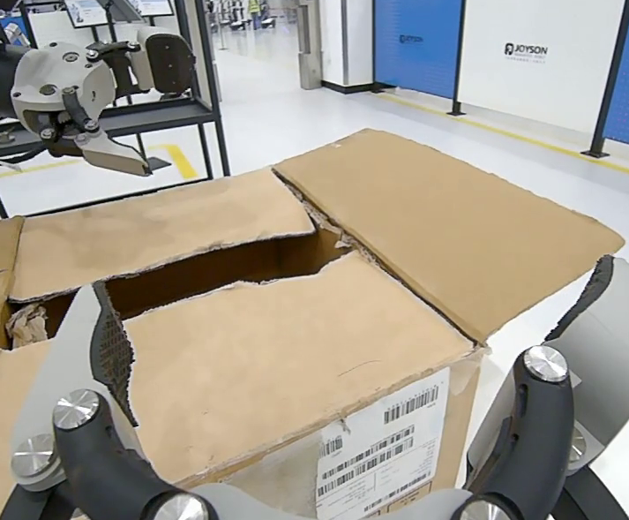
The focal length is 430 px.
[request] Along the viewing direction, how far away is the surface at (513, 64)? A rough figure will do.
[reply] 298 centimeters
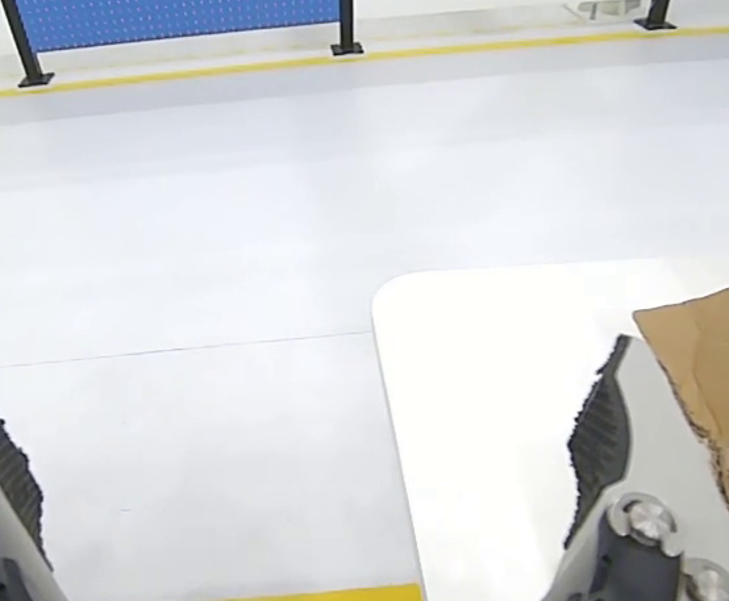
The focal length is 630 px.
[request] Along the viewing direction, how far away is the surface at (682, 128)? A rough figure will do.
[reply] 216 centimeters
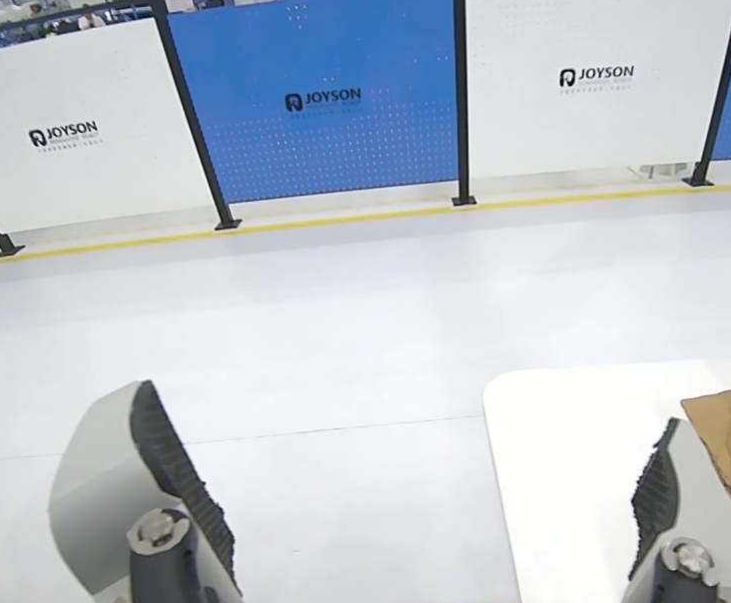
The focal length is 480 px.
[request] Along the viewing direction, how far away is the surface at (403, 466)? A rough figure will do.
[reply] 126 centimeters
